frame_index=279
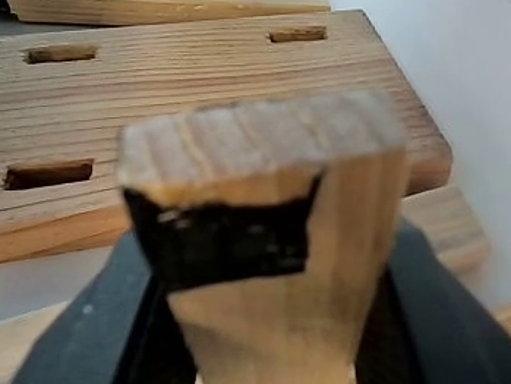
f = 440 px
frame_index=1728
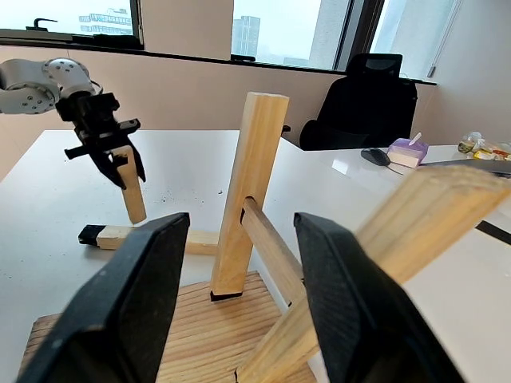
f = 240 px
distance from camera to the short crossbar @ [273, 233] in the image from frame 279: 0.058 metres
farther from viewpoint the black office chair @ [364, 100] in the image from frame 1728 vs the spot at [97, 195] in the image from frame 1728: the black office chair @ [364, 100] in the image from frame 1728
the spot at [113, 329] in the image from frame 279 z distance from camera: 0.064 metres
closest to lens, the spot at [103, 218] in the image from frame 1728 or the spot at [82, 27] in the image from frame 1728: the spot at [103, 218] in the image from frame 1728
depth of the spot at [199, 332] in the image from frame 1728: 0.239 metres
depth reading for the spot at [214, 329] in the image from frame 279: 0.067 metres
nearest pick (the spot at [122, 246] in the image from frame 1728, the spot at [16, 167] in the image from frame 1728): the spot at [122, 246] in the image from frame 1728
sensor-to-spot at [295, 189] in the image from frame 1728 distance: 0.569 metres
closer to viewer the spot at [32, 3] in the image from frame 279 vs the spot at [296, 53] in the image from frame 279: the spot at [296, 53] in the image from frame 279
